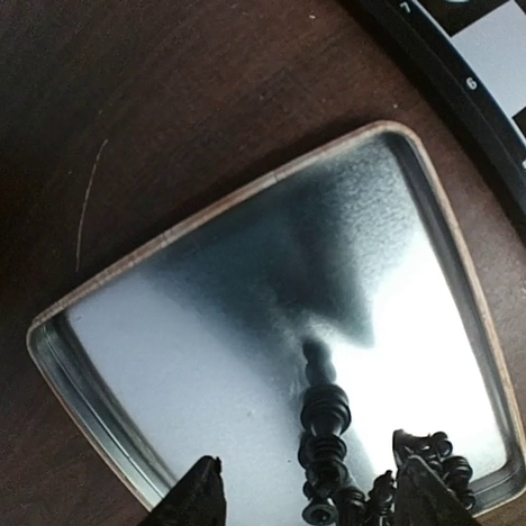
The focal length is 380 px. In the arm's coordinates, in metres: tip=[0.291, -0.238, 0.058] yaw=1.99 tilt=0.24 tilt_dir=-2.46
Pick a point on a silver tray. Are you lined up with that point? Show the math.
Silver tray: at (172, 356)
Where the gripper would land: (316, 408)
Error right in the image ≈ -0.058 m
Error up in the image ≈ 0.012 m
Image right, in the arm's axes = (cos(yaw), sin(yaw)) = (cos(1.99), sin(1.99)) = (-0.407, 0.913)
Image up, in the arm's axes = (-sin(yaw), cos(yaw)) = (-0.913, -0.407)
Move = error right * image right + error up * image up = -0.058 * (-0.407, 0.913) + 0.012 * (-0.913, -0.407) = (0.013, -0.058) m
New position = tip + move = (0.291, -0.238) + (0.013, -0.058) = (0.304, -0.296) m
Distance to move = sqrt(0.013^2 + (-0.058)^2) = 0.059 m
Lined up (within 0.02 m)? 0.059 >= 0.02, so no
